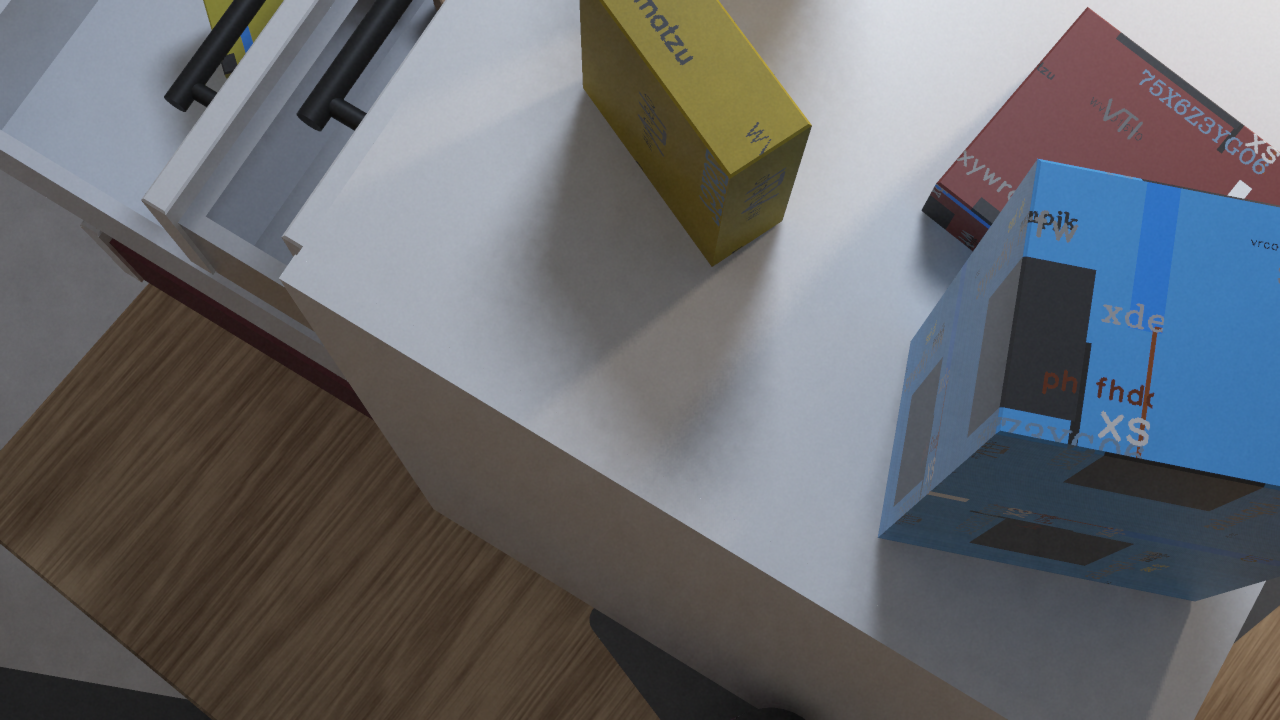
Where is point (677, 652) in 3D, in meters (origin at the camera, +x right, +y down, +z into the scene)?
(0.021, 0.167, 0.982)

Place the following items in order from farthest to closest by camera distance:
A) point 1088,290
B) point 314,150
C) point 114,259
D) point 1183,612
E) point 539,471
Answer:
point 114,259 → point 314,150 → point 539,471 → point 1183,612 → point 1088,290

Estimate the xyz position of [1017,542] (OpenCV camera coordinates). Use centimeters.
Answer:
(11.0, 5.3, 49.9)

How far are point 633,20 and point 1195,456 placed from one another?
20.4cm

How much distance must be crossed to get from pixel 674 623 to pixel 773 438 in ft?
1.026

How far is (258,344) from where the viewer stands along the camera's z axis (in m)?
0.929

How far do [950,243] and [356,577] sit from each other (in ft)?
1.866

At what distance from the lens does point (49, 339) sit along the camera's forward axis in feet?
6.677

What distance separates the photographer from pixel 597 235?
56.3cm

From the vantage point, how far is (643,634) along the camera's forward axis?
1.002 m

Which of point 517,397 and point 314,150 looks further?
point 314,150

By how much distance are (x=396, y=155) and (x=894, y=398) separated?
0.182 m

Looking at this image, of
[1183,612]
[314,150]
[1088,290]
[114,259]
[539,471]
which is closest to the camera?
[1088,290]

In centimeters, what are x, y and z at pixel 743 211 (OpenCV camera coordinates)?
(3.1, -4.5, 52.0)

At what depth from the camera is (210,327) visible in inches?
42.06

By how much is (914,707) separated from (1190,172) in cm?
21.6

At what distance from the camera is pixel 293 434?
1.053 metres

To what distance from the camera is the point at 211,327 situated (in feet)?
3.505

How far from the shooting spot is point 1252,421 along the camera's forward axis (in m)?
0.376

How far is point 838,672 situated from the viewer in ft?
2.152

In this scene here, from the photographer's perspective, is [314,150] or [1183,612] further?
[314,150]

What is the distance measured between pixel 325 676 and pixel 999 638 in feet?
1.899
